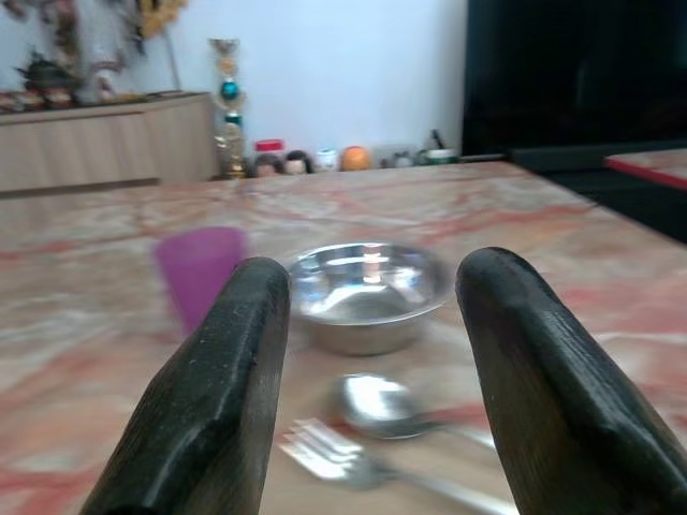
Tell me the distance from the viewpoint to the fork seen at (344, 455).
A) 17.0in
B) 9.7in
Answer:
B
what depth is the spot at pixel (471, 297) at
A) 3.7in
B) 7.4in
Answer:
A
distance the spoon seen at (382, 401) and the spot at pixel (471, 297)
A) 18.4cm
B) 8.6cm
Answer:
A
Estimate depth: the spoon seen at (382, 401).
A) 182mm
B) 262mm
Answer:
B
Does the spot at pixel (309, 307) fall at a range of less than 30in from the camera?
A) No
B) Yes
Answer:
B
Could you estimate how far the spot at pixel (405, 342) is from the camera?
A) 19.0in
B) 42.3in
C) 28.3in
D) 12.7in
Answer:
D
